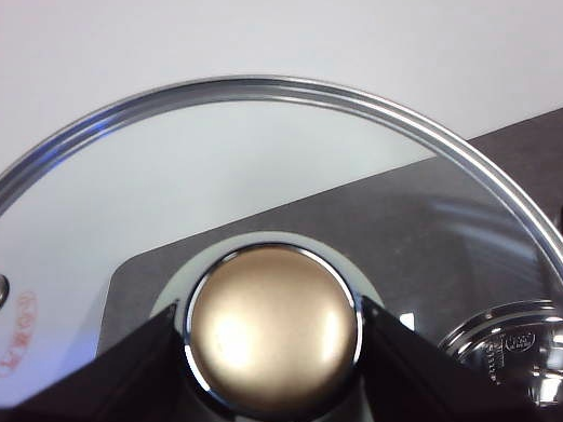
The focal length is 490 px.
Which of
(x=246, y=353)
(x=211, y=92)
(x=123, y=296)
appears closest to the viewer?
(x=246, y=353)

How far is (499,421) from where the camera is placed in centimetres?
6.6

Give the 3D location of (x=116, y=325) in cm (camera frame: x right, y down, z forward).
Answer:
(-26.5, 18.4, 78.3)

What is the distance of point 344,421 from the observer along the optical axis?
113 mm

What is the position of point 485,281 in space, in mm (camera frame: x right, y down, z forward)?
(261, 90, 635)

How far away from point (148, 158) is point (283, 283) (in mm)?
709

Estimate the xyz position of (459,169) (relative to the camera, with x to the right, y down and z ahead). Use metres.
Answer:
(0.078, -0.018, 0.217)

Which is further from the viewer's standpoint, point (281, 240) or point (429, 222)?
point (429, 222)

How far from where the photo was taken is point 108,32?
2.472 feet

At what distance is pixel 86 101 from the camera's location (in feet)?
2.63

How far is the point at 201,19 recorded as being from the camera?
2.492ft

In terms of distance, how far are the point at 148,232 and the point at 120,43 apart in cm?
30.7

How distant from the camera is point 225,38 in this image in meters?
0.78

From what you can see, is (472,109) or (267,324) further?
(472,109)

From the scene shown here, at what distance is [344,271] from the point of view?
0.376 ft

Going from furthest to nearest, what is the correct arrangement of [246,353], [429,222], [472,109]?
[472,109]
[429,222]
[246,353]

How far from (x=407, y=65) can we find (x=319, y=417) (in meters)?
0.82

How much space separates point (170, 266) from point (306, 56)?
1.381ft

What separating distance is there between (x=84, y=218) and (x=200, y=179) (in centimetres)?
19.1

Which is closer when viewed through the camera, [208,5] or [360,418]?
[360,418]

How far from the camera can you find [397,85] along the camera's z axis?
859 mm

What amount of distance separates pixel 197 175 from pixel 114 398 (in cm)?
73.9

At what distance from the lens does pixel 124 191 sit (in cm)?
79.0
